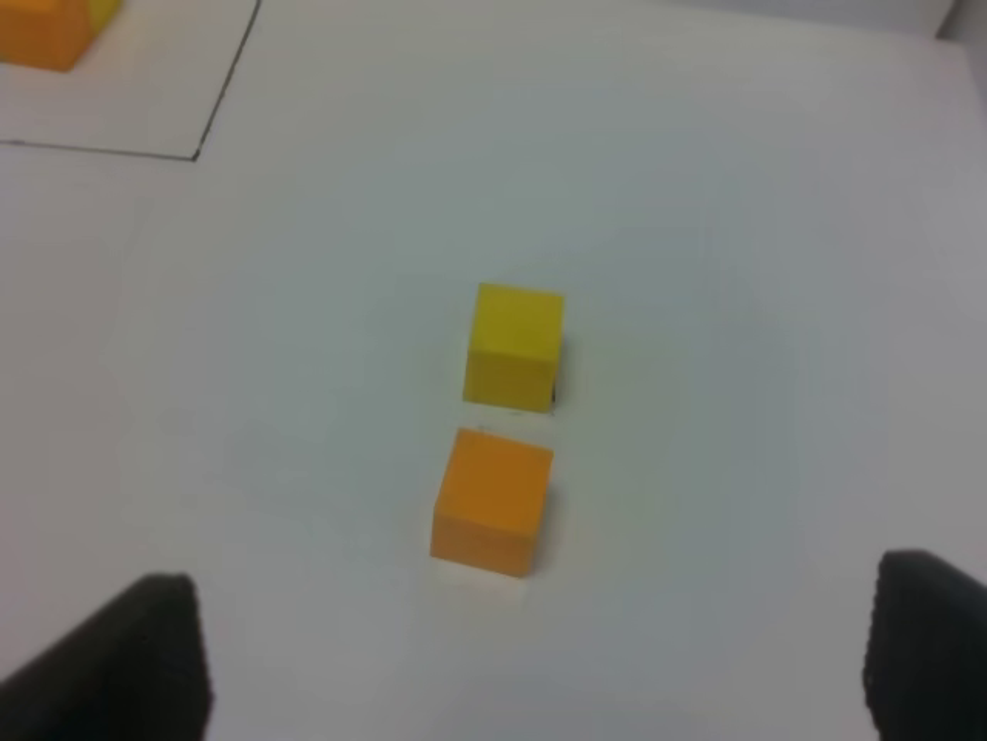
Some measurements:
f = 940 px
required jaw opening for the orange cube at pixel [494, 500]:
4.1 centimetres
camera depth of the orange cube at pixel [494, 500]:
36.6 centimetres
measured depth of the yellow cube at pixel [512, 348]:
41.0 centimetres
